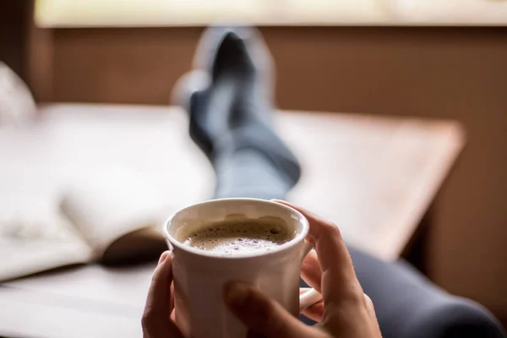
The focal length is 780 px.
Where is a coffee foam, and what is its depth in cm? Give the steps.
Location: (241, 236)
Edges: (183, 241), (292, 232)
Size in pixels = √((292 - 183)² + (241 - 232)²) = 109 px
Physical size ≈ 6.3 cm
Distance = focal length × physical size / size in pixels = 780 × 6.3 / 109 = 45.1 cm
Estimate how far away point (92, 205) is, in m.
0.637
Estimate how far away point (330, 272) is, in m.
0.440
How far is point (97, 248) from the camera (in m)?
0.598
